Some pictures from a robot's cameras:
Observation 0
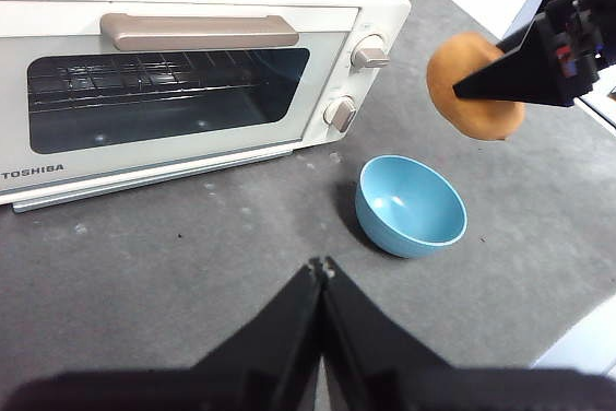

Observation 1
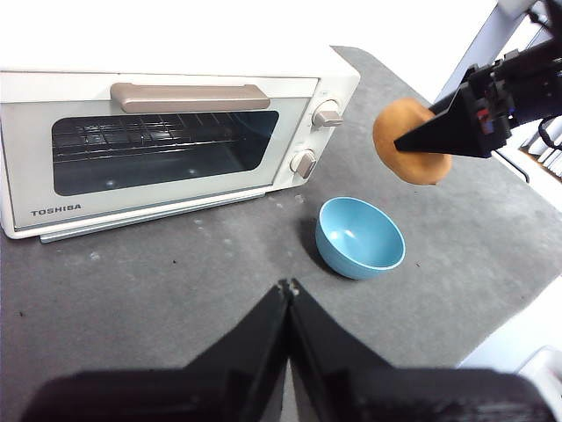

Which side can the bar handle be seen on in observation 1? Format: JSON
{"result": "left"}
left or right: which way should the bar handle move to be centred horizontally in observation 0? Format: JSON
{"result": "right"}
